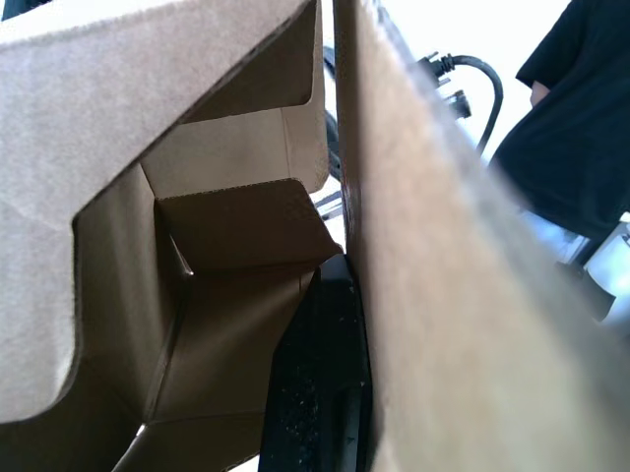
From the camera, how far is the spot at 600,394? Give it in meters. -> 0.030 meters
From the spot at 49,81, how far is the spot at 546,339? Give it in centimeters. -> 5.5 centimeters
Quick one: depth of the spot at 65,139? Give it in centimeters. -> 4.5 centimeters
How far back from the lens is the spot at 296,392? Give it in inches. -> 2.4 inches
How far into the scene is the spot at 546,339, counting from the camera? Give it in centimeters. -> 3.1 centimeters
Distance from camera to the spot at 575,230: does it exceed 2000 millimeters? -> no
